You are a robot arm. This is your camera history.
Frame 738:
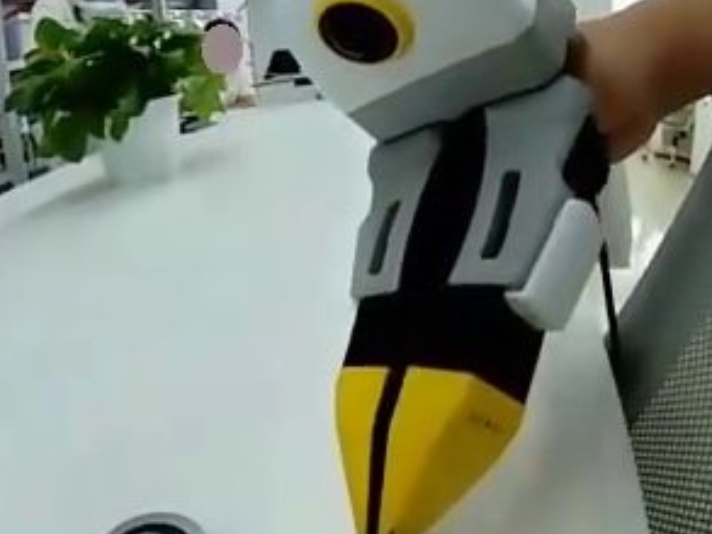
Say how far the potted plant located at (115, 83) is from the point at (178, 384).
615mm.
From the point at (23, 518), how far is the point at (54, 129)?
698mm.
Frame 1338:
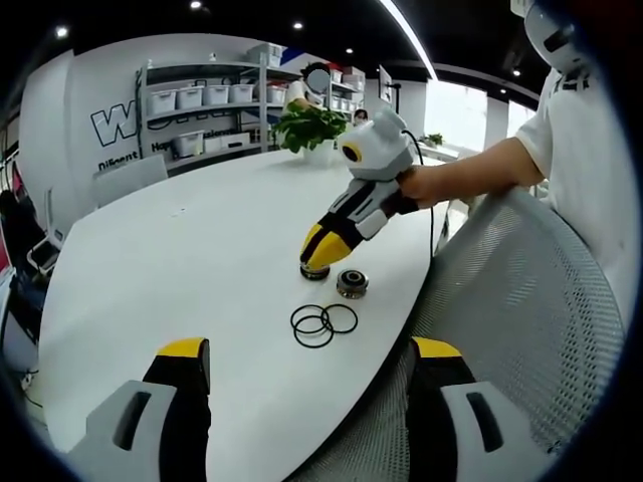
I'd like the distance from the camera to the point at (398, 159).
202mm.
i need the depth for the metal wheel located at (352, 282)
262mm.
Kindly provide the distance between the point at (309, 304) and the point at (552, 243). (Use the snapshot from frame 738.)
205mm.
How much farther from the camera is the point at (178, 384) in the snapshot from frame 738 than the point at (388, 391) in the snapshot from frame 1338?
72mm.
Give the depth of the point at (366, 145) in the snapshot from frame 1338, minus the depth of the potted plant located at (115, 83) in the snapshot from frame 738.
-474mm.
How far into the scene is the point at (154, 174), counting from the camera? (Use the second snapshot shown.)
853mm.
